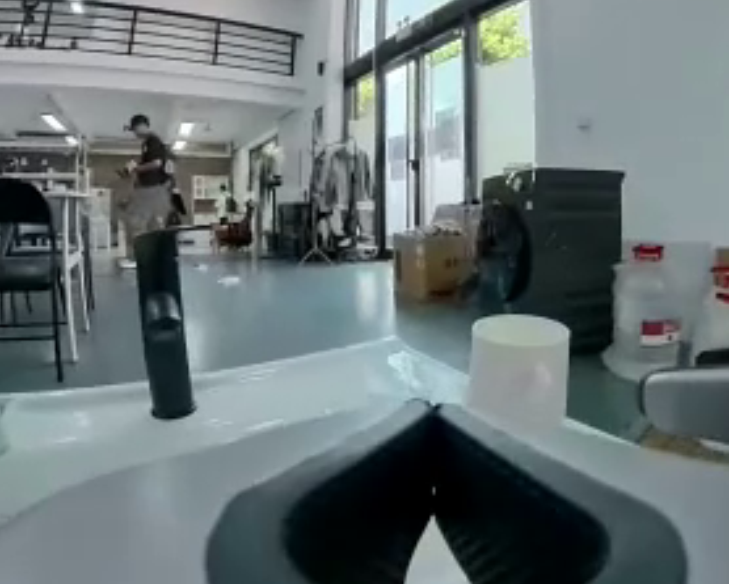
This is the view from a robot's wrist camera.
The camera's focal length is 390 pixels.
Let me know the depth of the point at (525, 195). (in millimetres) Approximately 1489mm.
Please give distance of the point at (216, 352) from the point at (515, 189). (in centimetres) Approximately 157.4cm.
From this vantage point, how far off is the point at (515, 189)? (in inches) Approximately 61.8in.
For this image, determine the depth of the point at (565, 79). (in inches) Approximately 80.9in.
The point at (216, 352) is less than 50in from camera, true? No.
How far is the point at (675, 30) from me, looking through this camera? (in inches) Approximately 54.6in.
